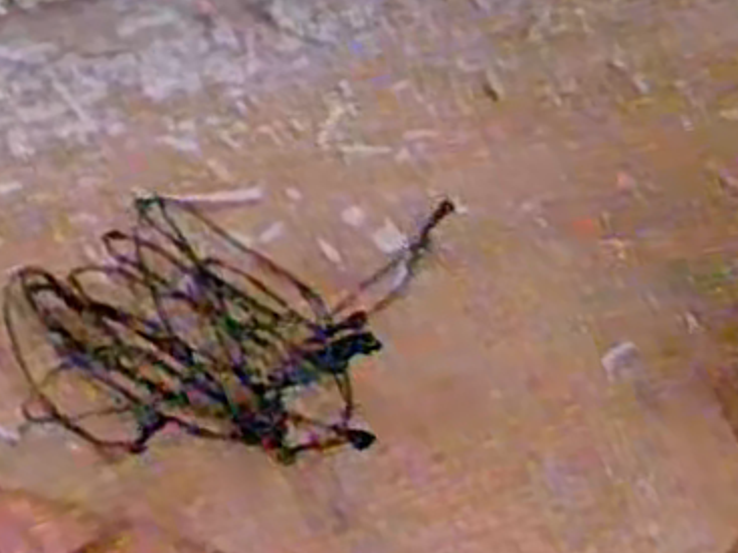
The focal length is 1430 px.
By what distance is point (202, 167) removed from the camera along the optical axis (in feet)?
2.041

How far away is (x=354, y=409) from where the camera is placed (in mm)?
552

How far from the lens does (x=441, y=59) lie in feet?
2.276

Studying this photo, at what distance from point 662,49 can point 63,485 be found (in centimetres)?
36.9

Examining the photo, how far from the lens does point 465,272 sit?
610 millimetres

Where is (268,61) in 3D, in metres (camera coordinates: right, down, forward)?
(-0.048, -0.103, 0.678)

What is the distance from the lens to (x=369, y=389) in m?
0.561

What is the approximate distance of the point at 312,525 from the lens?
1.719 feet

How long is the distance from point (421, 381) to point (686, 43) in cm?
25.2

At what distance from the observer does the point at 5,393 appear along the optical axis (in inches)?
21.14

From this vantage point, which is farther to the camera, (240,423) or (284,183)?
(284,183)

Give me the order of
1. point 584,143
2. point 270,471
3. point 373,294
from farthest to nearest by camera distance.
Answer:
point 584,143 > point 373,294 > point 270,471

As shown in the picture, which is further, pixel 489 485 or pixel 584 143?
pixel 584 143

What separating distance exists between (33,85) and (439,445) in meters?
0.255

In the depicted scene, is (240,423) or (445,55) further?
(445,55)

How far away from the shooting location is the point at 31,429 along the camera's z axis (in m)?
0.529

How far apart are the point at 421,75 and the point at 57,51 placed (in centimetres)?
17.5

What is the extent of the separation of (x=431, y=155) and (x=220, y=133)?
0.315 feet

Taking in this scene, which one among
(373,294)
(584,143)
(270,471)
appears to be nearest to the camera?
(270,471)

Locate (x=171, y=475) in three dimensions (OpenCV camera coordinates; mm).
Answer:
(-72, 72, 524)

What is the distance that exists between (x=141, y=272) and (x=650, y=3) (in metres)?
0.315

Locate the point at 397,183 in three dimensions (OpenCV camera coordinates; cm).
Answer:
(1.2, -4.1, 63.2)

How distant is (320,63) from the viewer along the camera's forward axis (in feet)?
2.238
